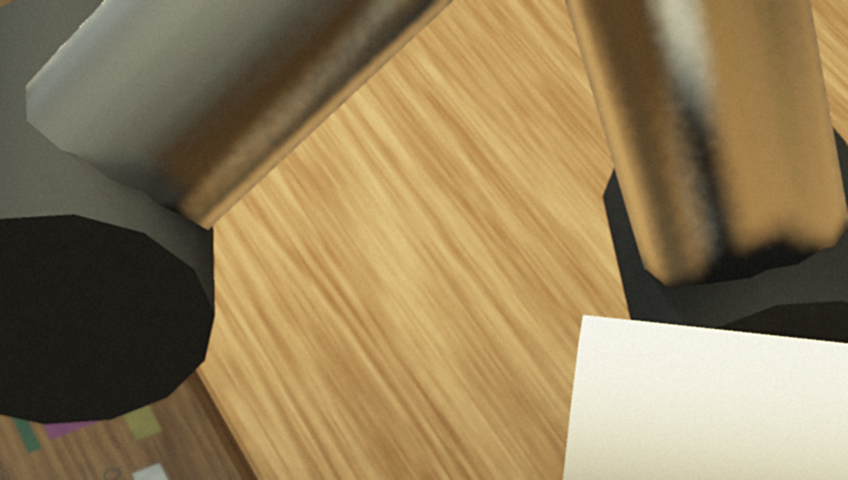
Comparing pixel column 387, row 371 and pixel column 617, row 254, the more distant object is pixel column 387, row 371.
Pixel column 612, row 293 is at a depth of 86.6 cm.
The camera sees pixel column 173, row 330 at a depth of 59.6 cm.
Relative to the camera, pixel column 303, row 476 is deeper than pixel column 17, row 2 by 16.3 cm.
